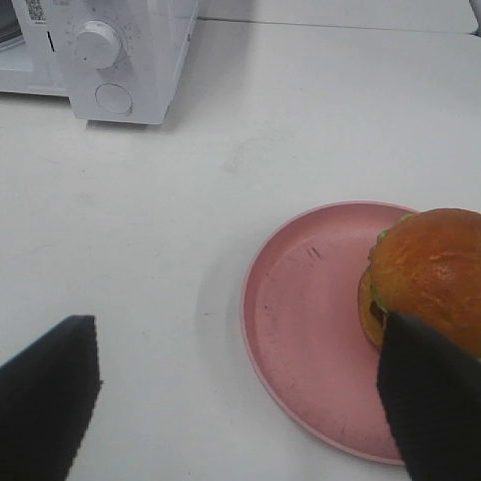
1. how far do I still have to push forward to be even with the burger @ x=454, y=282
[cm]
14cm
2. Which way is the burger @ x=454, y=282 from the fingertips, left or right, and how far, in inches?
Right by 5in
